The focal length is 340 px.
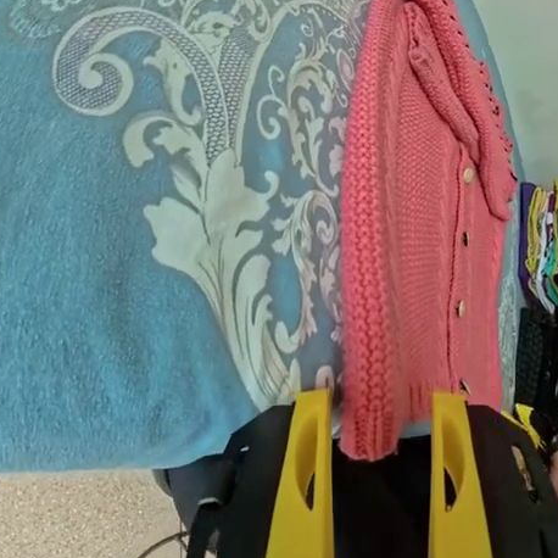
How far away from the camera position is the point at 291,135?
20.5cm

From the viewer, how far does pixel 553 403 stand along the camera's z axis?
79.5cm

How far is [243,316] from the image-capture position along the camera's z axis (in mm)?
163

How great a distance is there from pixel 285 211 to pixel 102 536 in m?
0.706

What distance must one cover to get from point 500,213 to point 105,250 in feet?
2.085

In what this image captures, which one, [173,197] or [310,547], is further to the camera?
[173,197]

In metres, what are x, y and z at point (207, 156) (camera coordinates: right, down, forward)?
(-0.034, -0.057, 0.161)

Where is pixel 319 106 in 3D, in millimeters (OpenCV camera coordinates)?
(20, -118, 228)

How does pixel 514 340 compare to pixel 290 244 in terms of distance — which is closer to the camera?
pixel 290 244

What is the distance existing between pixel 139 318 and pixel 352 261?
0.428ft

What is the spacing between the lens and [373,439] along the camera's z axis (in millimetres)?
175

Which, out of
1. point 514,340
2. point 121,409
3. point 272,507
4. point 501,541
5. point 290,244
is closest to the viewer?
point 501,541

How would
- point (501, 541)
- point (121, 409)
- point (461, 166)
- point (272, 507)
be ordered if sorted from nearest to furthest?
1. point (501, 541)
2. point (272, 507)
3. point (121, 409)
4. point (461, 166)

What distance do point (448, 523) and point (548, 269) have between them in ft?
3.914

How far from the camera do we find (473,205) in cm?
46.2

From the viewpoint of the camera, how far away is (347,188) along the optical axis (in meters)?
0.227

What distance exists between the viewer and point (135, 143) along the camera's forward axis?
136mm

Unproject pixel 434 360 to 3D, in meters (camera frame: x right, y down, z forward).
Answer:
(0.149, 0.073, 0.302)

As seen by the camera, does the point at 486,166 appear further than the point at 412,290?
Yes

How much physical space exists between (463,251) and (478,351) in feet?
0.510

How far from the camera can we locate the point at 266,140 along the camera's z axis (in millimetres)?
189

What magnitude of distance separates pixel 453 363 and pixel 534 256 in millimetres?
910

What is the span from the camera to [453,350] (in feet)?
1.141
